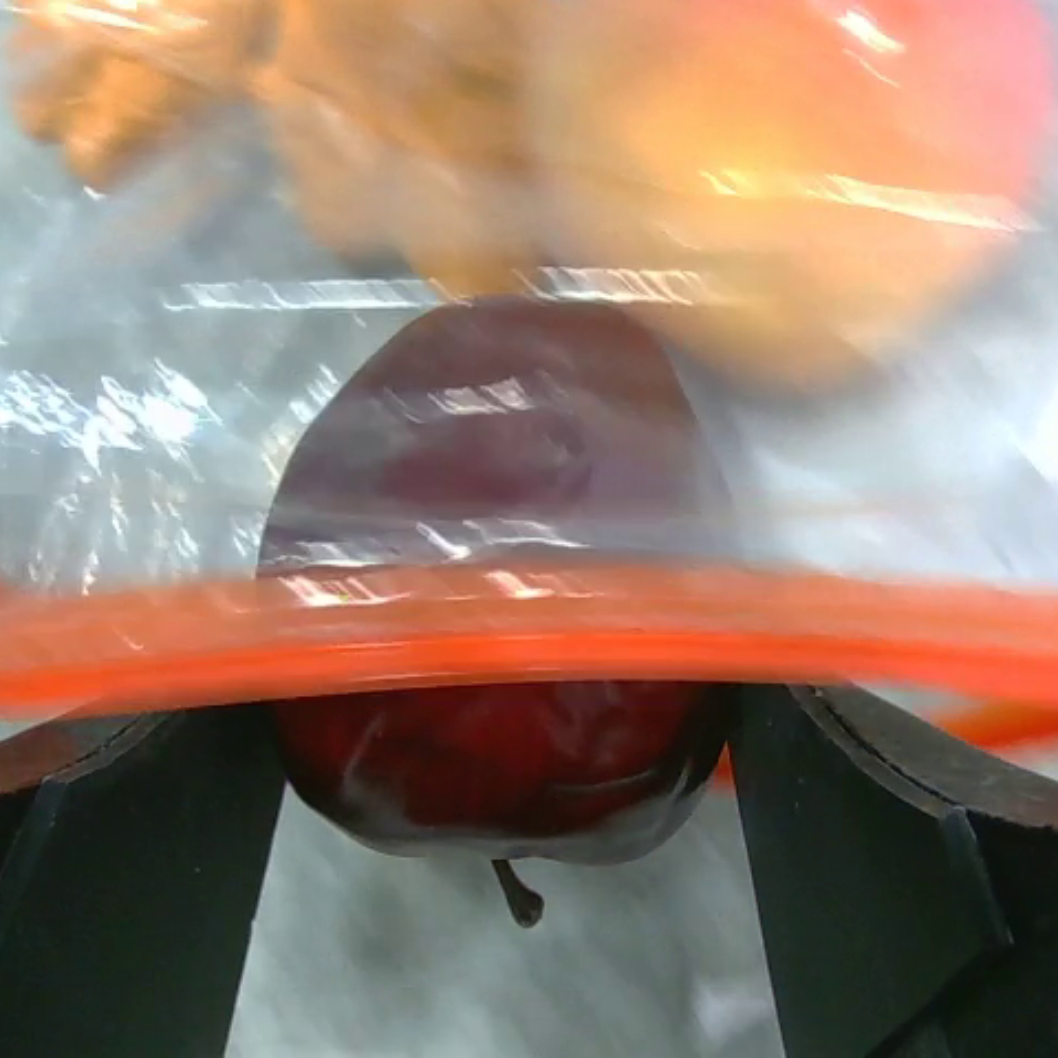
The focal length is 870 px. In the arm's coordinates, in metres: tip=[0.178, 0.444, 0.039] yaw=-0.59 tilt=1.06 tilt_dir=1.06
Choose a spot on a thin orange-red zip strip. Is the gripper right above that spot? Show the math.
Thin orange-red zip strip: pixel (481, 629)
Where the gripper would land: (510, 631)
Offset right in the picture: about 0.004 m
Offset up in the picture: about -0.002 m
Picture right, in the arm's axes = (cos(yaw), sin(yaw)) = (cos(-0.59), sin(-0.59)) = (0.831, -0.556)
Picture up, in the arm's axes = (-sin(yaw), cos(yaw)) = (0.556, 0.831)
Move = offset right * picture right + offset up * picture up = 0.004 * (0.831, -0.556) + (-0.002) * (0.556, 0.831) = (0.002, -0.004) m
Goal = tip + move = (0.178, 0.444) + (0.002, -0.004) = (0.180, 0.440) m
Length of the move = sqrt(0.002^2 + (-0.004)^2) = 0.004 m
Lined up (within 0.02 m)? 0.004 < 0.02, so yes
